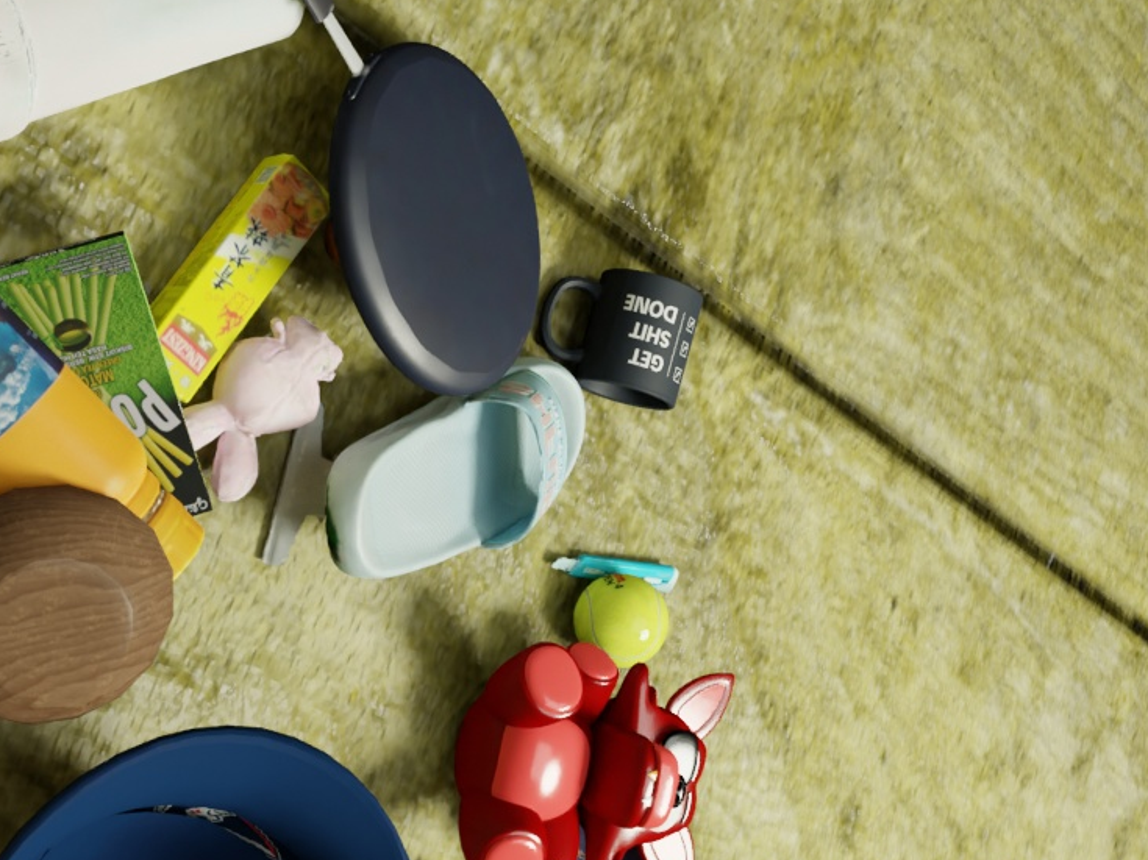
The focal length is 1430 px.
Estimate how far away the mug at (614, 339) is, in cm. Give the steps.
Opposite edges: (539, 310), (690, 352)
Real span across the view ≈ 10.5 cm
Span in the image = √((690 − 539)² + (352 − 310)²) = 157 px
Depth = focal length × real span / span in the image = 1430 × 10.5 / 157 = 95.6 cm
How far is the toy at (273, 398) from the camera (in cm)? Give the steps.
Opposite edges: (336, 344), (210, 485)
Real span across the view ≈ 10.5 cm
Span in the image = √((336 − 210)² + (485 − 344)²) = 189 px
Depth = focal length × real span / span in the image = 1430 × 10.5 / 189 = 79.4 cm
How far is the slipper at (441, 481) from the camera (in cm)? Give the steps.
Opposite edges: (328, 542), (585, 417)
Real span across the view ≈ 17.2 cm
Span in the image = √((585 − 328)² + (542 − 417)²) = 286 px
Depth = focal length × real span / span in the image = 1430 × 17.2 / 286 = 86.0 cm
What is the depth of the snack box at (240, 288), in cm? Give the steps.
Opposite edges: (307, 168), (165, 358)
Real span across the view ≈ 13.0 cm
Span in the image = √((307 − 165)² + (358 − 168)²) = 237 px
Depth = focal length × real span / span in the image = 1430 × 13.0 / 237 = 78.4 cm
